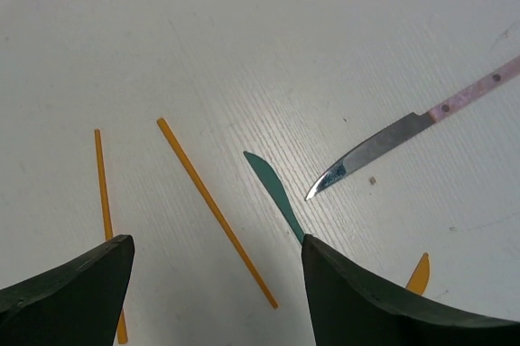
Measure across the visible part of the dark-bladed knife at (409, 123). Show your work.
Actual size ~ 1.8 cm
Edges: (405, 115), (416, 134)
Size in pixels = sqrt((416 - 405)**2 + (134 - 115)**2) = 22 px
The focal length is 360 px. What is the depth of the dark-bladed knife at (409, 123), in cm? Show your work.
Depth = focal length * actual size / size in pixels = 360 * 1.8 / 22 = 29.5 cm
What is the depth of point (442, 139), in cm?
28.4
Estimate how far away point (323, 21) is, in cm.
30.0
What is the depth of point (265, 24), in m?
0.30
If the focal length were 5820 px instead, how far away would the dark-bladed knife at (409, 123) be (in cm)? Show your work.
Depth = focal length * actual size / size in pixels = 5820 * 1.8 / 22 = 476.2 cm
